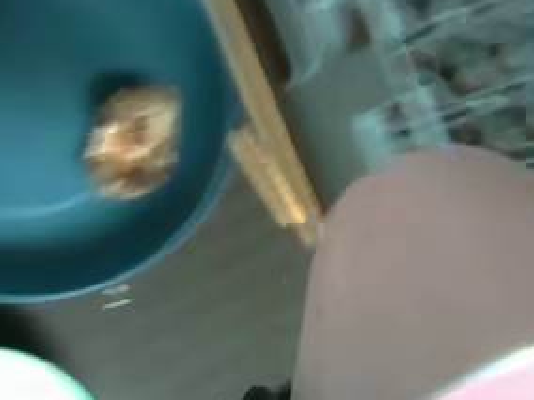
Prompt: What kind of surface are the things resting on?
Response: A dark grey, flat surface

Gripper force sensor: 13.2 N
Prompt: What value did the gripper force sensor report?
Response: 13.2 N

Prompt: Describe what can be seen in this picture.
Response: A blurry close-up shows a crumpled brown and whitish lump in a round blue dish on a dark grey surface, with a pale pinkish shape, a wooden-looking strip and a clear grid-like container nearby.

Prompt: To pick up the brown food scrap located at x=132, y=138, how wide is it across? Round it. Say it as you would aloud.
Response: five centimetres

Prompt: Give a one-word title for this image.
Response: Clutter

